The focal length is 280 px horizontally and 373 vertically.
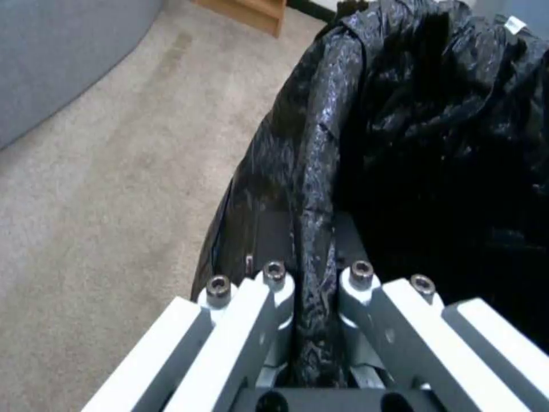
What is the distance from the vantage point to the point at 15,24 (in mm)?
449

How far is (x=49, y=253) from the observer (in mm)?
421

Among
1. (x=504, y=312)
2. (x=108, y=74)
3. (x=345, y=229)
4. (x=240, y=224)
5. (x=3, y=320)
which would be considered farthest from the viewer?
(x=108, y=74)

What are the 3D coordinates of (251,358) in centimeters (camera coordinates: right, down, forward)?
(-0.6, 3.0, 7.2)

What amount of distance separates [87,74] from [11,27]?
17.0cm

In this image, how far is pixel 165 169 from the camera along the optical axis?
1.877 ft

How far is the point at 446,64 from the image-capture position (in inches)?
6.06

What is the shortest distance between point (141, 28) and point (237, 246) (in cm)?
83.7

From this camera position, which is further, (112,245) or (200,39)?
(200,39)

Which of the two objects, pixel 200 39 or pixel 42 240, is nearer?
pixel 42 240

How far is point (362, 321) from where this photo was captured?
0.09 metres

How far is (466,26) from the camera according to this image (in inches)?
5.85

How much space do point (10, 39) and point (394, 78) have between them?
0.59 meters

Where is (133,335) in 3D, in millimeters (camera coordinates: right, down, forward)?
(-204, 140, 397)

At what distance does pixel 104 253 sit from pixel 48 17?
0.34 m

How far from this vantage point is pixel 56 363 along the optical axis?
1.159 ft

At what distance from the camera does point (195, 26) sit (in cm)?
93.9

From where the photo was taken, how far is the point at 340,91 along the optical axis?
0.12 metres

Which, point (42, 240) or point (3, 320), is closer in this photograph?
point (3, 320)

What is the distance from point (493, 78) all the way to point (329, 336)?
0.15 metres

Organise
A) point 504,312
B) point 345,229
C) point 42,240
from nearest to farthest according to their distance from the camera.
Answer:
point 345,229 < point 504,312 < point 42,240

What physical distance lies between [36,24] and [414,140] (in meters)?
0.62

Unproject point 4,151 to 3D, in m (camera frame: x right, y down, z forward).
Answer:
(-0.481, -0.070, 0.488)
